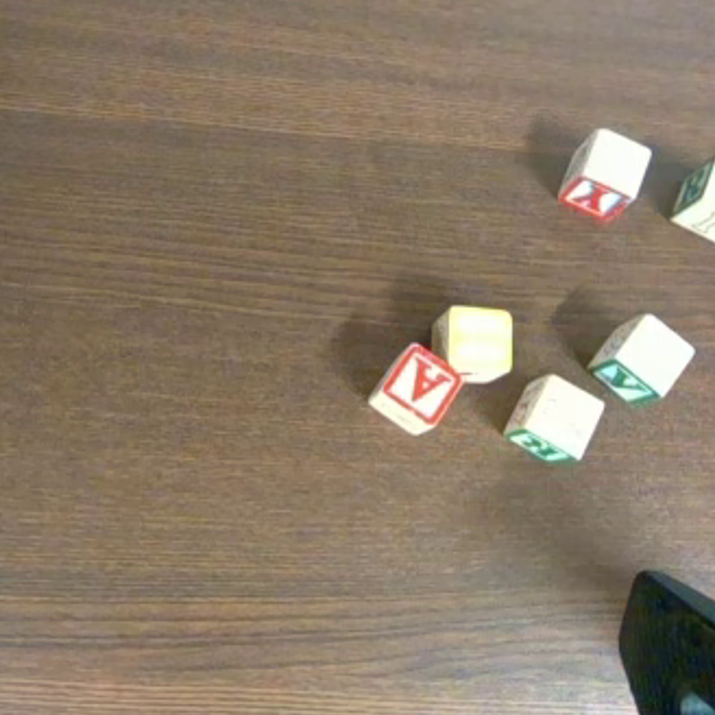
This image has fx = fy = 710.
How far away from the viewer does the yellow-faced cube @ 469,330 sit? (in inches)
13.2 in.
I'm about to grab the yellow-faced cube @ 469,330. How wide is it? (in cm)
3.7 cm.
